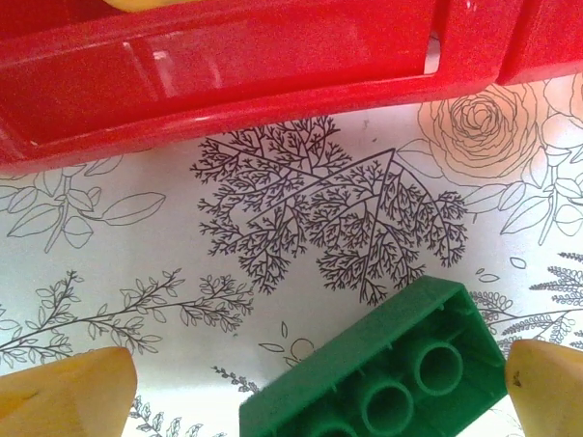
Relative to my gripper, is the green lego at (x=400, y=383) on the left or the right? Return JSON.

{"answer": "right"}

